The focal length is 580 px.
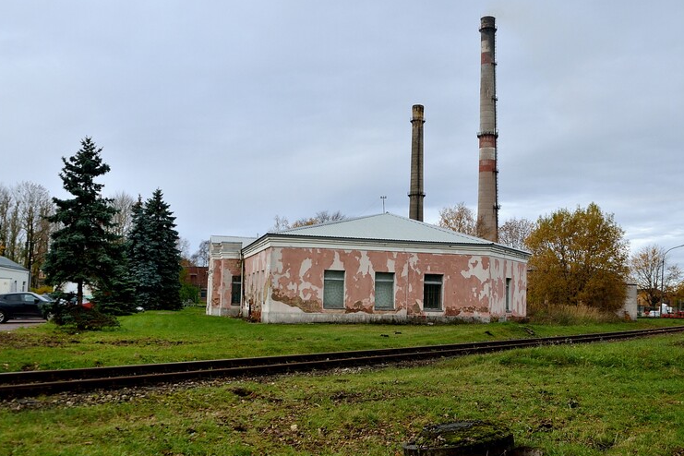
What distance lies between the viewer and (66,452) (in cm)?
607

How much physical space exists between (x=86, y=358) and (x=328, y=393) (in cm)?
599

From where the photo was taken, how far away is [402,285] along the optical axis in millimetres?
28682

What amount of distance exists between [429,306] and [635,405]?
65.2 feet

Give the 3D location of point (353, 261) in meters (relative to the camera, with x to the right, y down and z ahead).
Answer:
(0.55, 1.64, 28.27)

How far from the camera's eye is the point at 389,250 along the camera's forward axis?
28.7 meters

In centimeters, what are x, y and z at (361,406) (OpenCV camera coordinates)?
(30, 272, 887)

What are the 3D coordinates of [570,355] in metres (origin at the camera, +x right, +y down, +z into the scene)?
(5.52, 3.08, 13.88)

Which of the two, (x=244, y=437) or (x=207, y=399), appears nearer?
(x=244, y=437)

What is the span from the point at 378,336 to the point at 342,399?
36.2 ft

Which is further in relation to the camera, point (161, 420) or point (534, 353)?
point (534, 353)

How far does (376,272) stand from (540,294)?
2490cm

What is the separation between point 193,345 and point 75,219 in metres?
7.70

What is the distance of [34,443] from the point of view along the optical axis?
645cm

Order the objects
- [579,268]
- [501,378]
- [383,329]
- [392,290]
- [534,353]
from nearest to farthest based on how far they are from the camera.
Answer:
[501,378], [534,353], [383,329], [392,290], [579,268]

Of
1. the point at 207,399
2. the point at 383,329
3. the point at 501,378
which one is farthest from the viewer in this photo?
the point at 383,329

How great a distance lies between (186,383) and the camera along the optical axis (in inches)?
422

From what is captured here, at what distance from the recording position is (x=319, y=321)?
2730 cm

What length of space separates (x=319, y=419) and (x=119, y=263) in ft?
53.5

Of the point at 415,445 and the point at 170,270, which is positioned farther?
the point at 170,270

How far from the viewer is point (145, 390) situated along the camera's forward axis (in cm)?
980

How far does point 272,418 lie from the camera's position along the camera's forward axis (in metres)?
8.12

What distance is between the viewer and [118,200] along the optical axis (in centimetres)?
5621
